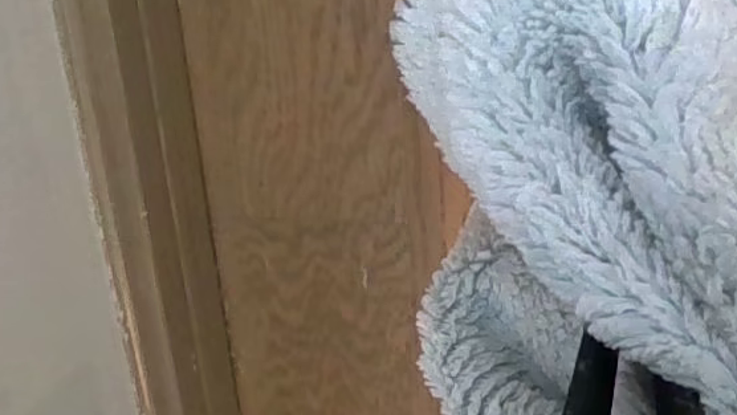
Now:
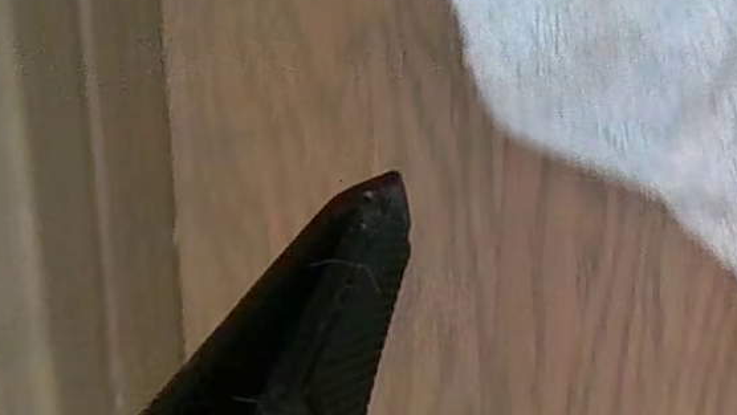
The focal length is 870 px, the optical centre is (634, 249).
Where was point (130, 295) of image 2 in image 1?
out of view
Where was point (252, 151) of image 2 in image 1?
out of view
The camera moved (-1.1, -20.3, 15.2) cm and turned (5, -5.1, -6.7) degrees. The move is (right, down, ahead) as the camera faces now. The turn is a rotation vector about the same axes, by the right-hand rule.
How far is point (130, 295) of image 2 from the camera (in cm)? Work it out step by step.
In image 1: out of view, so can't triangulate
Estimated depth ≈ 27.9 cm
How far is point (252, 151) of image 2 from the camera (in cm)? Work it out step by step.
In image 1: out of view, so can't triangulate
Estimated depth ≈ 27.7 cm
